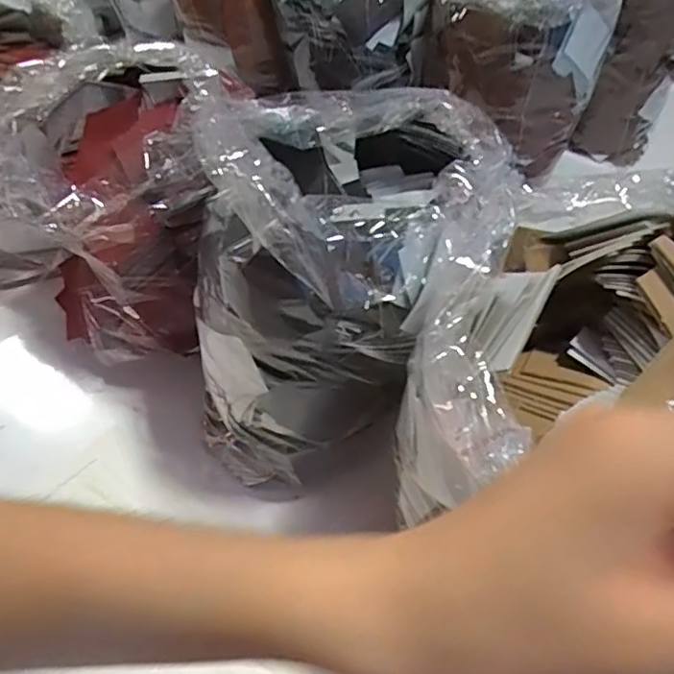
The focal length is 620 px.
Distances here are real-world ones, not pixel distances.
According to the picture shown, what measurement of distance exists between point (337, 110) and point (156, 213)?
0.472ft

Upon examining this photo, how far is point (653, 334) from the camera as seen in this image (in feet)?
0.99

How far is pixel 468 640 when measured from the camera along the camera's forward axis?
14.6 centimetres

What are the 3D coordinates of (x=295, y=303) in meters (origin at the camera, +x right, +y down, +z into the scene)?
(-0.023, -0.018, 0.334)

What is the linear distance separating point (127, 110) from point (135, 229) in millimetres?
140

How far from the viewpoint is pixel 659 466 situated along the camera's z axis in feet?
0.45

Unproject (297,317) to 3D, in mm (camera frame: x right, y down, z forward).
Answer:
(-22, -11, 340)

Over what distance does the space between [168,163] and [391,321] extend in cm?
19.0

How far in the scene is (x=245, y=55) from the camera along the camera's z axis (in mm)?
817

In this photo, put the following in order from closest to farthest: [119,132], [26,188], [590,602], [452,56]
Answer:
[590,602] → [26,188] → [119,132] → [452,56]

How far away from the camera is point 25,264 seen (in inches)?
24.60

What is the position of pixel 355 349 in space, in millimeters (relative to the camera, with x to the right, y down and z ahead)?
(11, 7, 354)

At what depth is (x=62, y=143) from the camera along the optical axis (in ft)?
1.65

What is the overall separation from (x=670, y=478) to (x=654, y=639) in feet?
0.11

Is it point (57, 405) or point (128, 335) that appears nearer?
point (128, 335)

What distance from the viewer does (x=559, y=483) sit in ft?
0.48

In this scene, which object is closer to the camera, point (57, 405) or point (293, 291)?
point (293, 291)

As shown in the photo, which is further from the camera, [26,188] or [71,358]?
[71,358]

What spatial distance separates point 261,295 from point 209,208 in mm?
94

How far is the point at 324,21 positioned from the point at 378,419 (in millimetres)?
502

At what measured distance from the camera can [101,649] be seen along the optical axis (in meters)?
0.22

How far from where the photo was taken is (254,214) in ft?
1.00

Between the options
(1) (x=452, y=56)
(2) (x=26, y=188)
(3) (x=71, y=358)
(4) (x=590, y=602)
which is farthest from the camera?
(1) (x=452, y=56)
